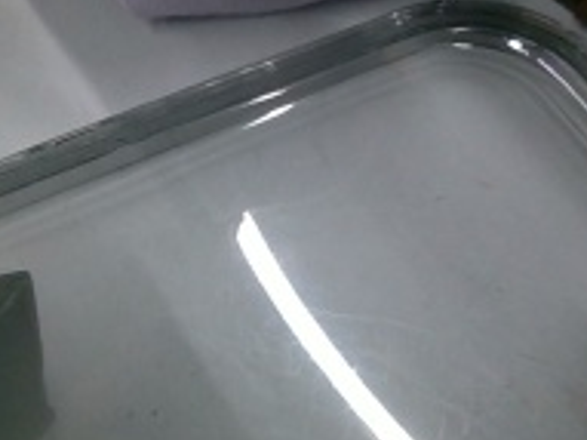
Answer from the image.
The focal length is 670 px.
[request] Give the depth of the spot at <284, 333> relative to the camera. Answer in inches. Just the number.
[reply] 4.2
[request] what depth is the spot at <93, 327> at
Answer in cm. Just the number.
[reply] 10.9
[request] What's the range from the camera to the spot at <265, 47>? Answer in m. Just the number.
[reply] 0.140
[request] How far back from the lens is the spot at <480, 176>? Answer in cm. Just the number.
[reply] 12.2
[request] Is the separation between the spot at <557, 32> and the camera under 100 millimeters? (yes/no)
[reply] no
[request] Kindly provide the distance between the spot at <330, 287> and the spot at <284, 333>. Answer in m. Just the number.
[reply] 0.011
